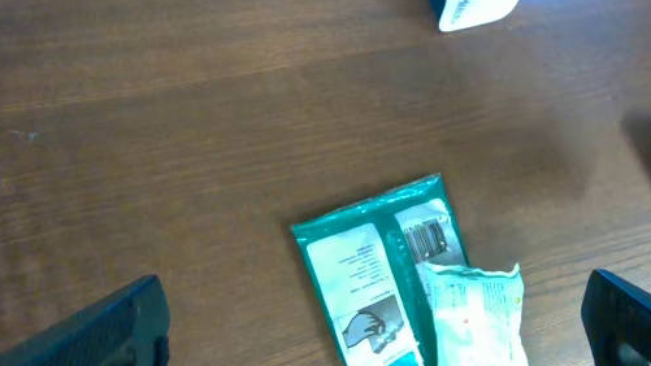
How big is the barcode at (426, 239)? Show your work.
True size ≈ 3.2 cm
Edges: (410, 246), (443, 234)
Size in pixels = √((443 − 410)² + (246 − 234)²) = 35 px
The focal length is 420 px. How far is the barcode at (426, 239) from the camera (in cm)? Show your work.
Depth = focal length × true size ÷ size in pixels = 420 × 3.2 ÷ 35 = 38.4 cm
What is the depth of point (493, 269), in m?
0.39
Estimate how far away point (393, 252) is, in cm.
35.5
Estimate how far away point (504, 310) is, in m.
0.34
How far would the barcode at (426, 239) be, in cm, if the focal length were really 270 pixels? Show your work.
Depth = focal length × true size ÷ size in pixels = 270 × 3.2 ÷ 35 = 24.7 cm
